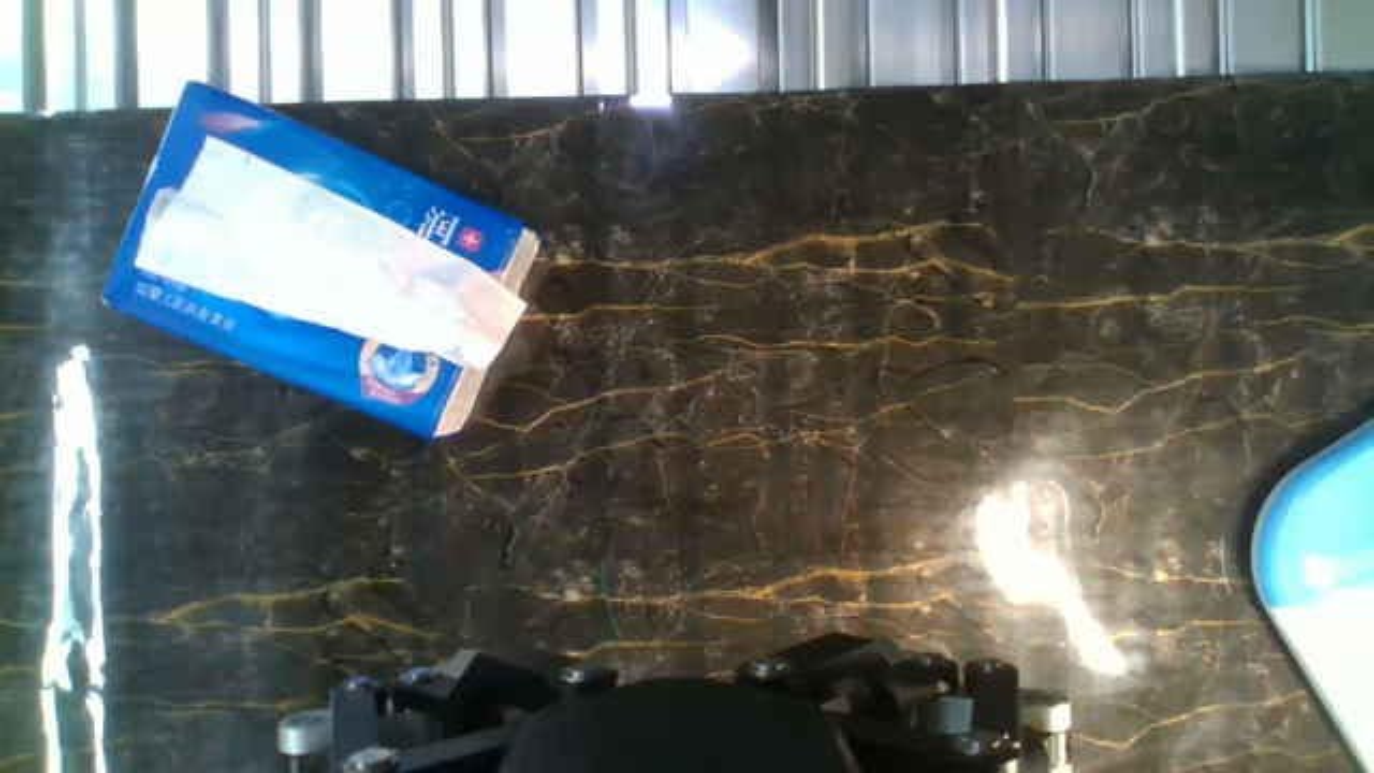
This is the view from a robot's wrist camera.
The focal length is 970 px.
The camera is 41.9 centimeters above the table.
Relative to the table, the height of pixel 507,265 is 4.3 centimeters.
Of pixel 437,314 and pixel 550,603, pixel 550,603 is lower.
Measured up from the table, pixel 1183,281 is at 0.0 centimeters.
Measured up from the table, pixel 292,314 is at 4.7 centimeters.
